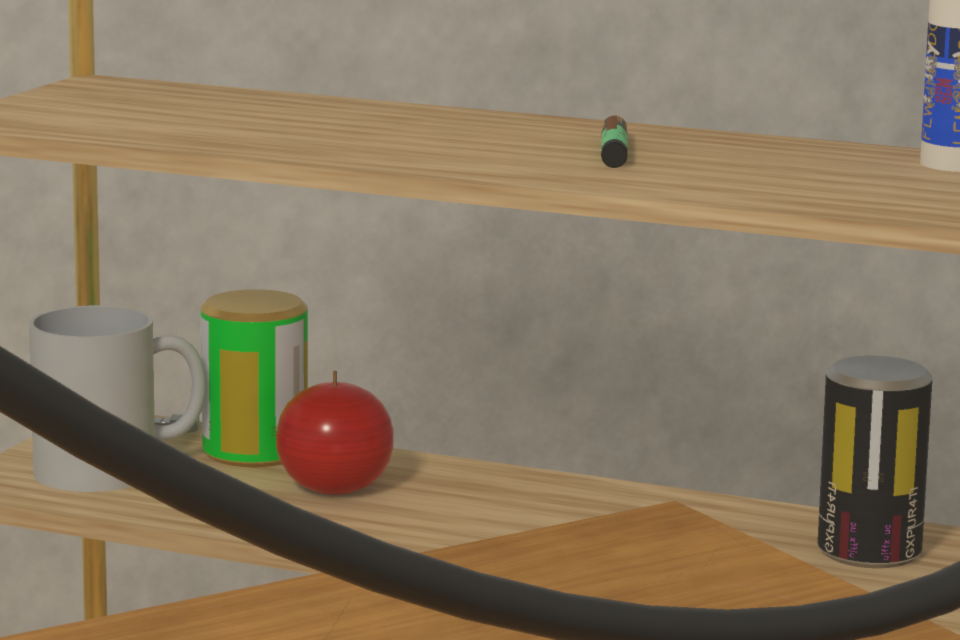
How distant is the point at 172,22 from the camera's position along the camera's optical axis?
296.9 centimetres

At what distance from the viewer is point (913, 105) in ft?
11.057

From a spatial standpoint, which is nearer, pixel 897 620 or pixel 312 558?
pixel 312 558

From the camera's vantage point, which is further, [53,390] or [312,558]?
[312,558]

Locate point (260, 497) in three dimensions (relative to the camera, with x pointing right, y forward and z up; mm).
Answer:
(-43, 531, -35)

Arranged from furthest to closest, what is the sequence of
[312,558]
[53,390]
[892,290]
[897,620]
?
1. [892,290]
2. [897,620]
3. [312,558]
4. [53,390]

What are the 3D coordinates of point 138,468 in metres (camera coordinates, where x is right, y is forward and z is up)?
(-0.064, 0.511, -0.028)

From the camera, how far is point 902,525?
5.538 ft

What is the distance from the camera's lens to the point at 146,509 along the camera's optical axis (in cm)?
178.4

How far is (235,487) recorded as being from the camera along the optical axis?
52.7cm

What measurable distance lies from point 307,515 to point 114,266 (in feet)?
8.208

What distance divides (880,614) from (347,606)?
0.519 metres

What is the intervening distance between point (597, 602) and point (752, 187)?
103.0 centimetres

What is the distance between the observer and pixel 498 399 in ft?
10.639

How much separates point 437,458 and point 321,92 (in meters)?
1.222

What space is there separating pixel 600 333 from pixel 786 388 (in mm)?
278

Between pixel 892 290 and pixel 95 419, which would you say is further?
pixel 892 290

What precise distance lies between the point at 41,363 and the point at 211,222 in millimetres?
1246

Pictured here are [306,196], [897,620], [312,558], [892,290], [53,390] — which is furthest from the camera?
[892,290]

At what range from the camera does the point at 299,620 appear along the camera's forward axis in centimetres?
112.0

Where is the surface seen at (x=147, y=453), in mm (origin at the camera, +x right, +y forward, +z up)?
(-63, 512, -25)

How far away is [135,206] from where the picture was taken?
9.856ft

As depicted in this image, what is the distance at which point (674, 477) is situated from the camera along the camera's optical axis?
336.7 cm
